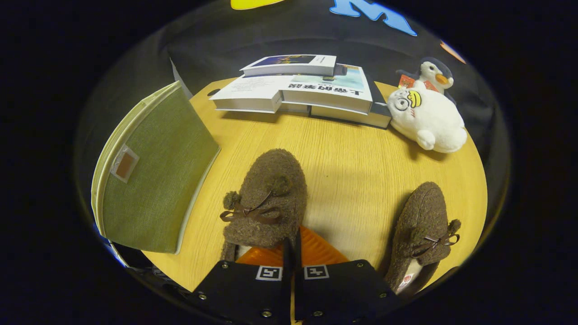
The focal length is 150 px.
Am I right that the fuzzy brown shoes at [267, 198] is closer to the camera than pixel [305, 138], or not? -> Yes
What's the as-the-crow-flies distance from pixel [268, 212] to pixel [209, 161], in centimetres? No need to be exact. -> Approximately 19 centimetres
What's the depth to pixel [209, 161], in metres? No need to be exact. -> Approximately 0.24 metres
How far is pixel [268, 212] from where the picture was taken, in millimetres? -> Approximately 120 millimetres
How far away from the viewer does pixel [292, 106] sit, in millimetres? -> Approximately 275 millimetres
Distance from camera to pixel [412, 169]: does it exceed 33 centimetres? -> No
